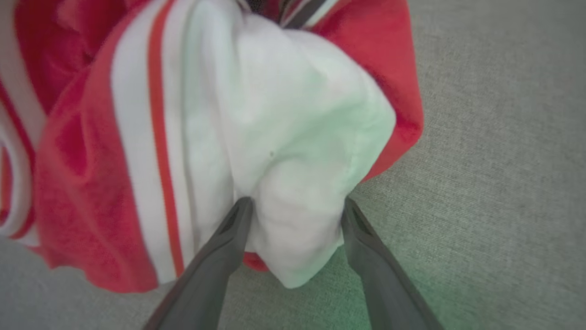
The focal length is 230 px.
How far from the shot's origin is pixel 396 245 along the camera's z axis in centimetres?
11.1

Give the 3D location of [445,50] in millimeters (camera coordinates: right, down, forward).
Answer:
(111, -83, 161)

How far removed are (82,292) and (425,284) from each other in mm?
181

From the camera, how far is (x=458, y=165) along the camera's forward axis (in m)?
0.124

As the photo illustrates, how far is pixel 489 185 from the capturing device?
0.119 m

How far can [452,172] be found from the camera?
0.122 meters

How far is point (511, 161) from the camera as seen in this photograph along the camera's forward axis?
0.405 ft

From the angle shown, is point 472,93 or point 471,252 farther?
point 472,93

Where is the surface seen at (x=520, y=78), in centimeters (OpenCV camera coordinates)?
(15.7, -5.9, 14.8)

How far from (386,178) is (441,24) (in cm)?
14.7

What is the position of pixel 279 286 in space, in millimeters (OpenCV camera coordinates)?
(-6, 60, 111)

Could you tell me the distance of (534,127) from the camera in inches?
5.18

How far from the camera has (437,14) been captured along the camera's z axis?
0.595 ft

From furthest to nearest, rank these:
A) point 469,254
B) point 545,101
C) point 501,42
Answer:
point 501,42
point 545,101
point 469,254

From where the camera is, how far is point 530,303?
98 mm

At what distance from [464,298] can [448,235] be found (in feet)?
0.093

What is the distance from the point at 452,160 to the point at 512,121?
5.2 centimetres

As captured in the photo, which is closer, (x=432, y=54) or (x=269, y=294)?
(x=269, y=294)

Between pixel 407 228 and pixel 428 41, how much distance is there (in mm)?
141

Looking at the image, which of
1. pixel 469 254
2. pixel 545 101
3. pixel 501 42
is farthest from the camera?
pixel 501 42

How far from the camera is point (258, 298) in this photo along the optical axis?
0.362 feet

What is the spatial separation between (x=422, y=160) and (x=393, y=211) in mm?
34

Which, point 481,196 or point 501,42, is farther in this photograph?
point 501,42
